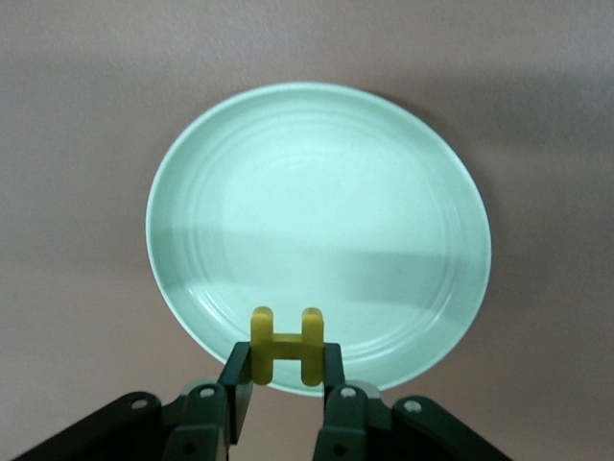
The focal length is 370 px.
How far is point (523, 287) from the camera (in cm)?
22.8
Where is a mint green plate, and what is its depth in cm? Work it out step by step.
Location: (303, 196)
Edge pixels: (149, 201), (490, 259)
Size in pixels = √((490 - 149)² + (259 - 201)²) = 346 px
Real size ≈ 19.4 cm
Depth = focal length × real size / size in pixels = 370 × 19.4 / 346 = 20.7 cm
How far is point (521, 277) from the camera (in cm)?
22.5
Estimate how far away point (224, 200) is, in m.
0.229
